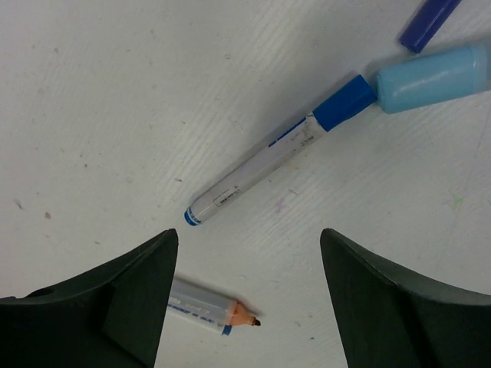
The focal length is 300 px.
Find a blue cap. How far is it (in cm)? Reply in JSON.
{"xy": [355, 96], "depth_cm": 15.7}
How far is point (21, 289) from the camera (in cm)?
30.9
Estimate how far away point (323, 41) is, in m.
0.161
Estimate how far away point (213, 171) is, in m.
0.208
